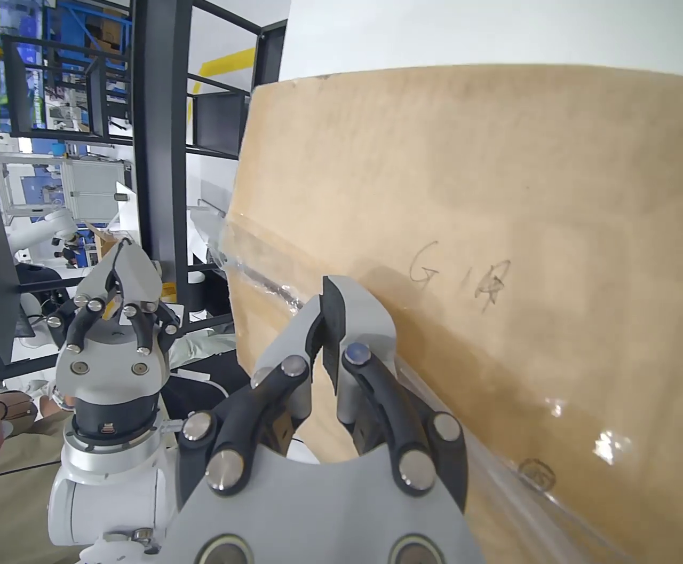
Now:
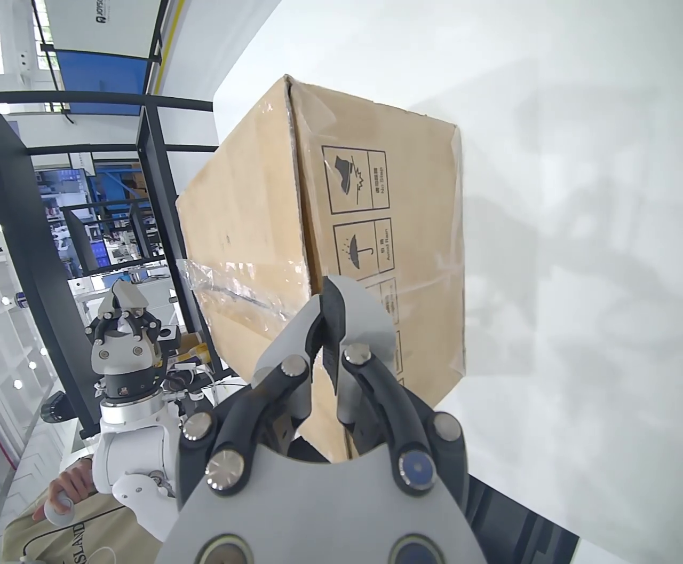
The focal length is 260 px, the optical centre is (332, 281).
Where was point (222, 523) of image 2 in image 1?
on the gripper
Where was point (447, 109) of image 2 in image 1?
out of view
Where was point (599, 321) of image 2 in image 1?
out of view
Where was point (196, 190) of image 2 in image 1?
[400, 112]
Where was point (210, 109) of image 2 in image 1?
out of view
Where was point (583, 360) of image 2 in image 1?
out of view
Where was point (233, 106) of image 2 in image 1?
out of view
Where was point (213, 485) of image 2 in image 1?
on the gripper
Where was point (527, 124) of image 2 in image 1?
out of view
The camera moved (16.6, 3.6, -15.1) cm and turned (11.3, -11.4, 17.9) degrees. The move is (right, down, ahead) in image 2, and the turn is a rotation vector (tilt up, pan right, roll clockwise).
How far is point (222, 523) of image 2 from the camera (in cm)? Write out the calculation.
In image 1: it moves with the camera, so can't triangulate
Depth ≈ 4.8 cm
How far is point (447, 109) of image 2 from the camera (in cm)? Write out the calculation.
In image 1: out of view, so can't triangulate
Depth ≈ 21.1 cm
